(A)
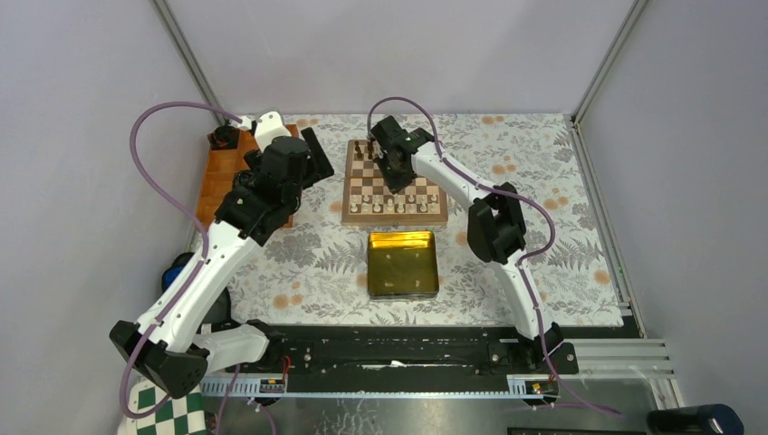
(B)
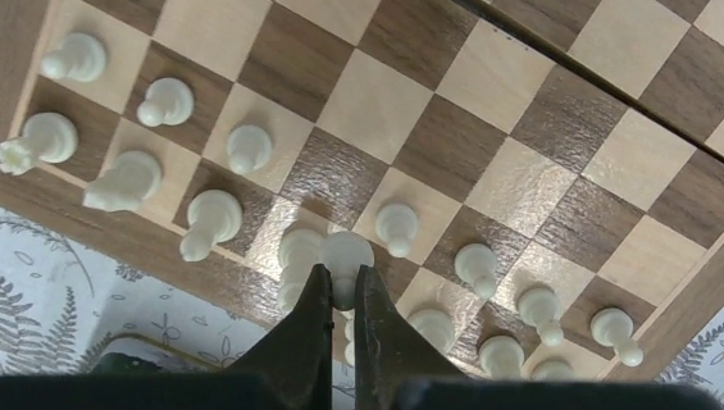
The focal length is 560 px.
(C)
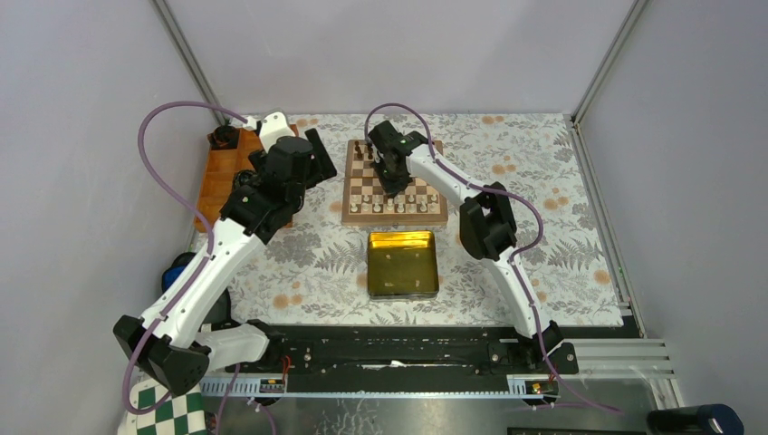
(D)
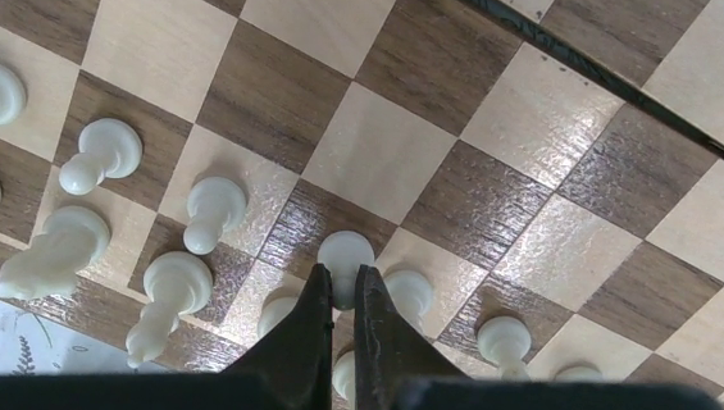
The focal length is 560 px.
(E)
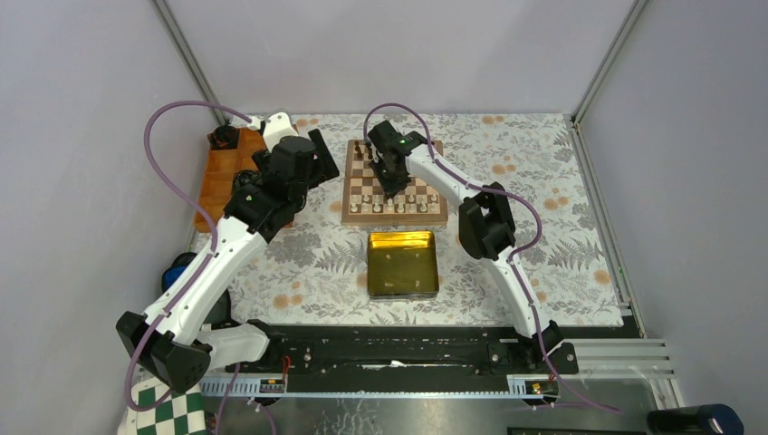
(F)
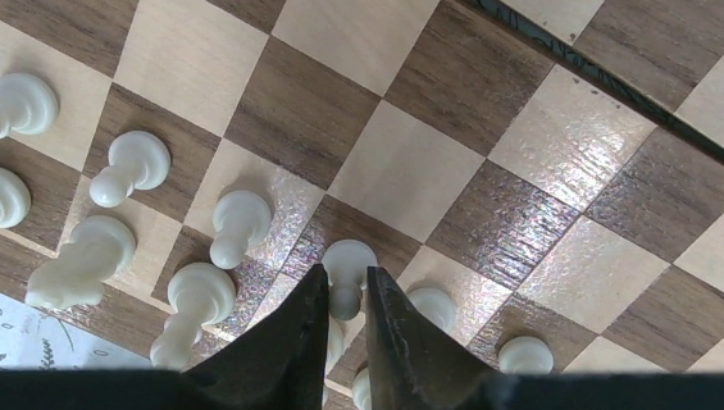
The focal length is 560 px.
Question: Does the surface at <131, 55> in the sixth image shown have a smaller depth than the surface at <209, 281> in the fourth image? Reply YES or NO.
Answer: YES

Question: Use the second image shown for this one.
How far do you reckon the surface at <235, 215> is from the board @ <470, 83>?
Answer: 95mm

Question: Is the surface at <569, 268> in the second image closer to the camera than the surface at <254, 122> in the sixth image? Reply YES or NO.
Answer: NO

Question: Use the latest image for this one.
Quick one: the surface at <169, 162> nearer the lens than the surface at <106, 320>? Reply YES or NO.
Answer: YES

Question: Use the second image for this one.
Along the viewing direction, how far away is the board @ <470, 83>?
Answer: 189mm

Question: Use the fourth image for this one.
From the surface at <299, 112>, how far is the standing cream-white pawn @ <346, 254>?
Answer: 39mm

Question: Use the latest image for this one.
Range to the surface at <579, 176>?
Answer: 143mm

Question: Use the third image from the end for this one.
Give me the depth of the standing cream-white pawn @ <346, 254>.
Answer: 146mm

